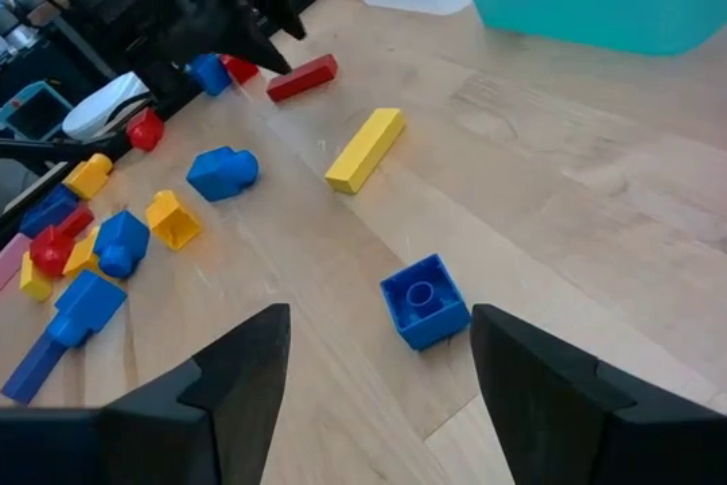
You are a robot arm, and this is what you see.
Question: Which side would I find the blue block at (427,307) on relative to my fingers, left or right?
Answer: Right.

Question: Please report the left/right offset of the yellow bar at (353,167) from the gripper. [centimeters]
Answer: Left 0.2 centimeters.

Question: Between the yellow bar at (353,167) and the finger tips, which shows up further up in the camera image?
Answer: The yellow bar at (353,167).

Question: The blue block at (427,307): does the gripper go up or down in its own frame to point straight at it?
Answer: Down.

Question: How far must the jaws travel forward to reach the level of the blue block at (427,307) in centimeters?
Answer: 8.1 centimeters.

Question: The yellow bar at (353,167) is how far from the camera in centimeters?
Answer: 30.1 centimeters.

